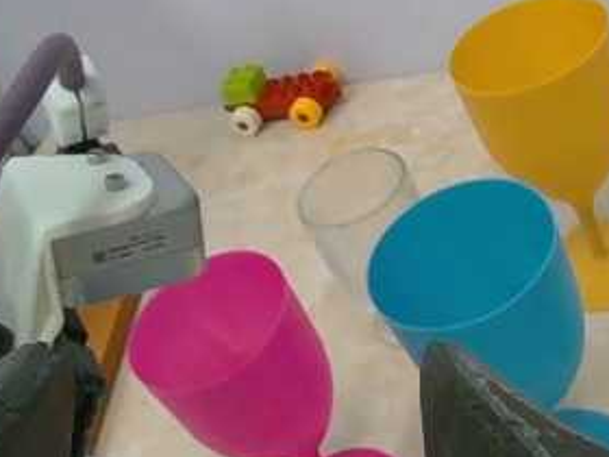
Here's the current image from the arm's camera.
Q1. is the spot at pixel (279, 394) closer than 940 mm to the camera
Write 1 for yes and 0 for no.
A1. 1

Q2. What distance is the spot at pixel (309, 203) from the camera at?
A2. 555 mm.

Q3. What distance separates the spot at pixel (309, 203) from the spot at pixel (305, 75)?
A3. 304 mm.

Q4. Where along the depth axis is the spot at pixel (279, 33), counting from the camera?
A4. 847 mm.

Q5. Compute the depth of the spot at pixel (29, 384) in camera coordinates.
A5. 120 mm.

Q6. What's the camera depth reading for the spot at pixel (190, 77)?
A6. 925 mm.

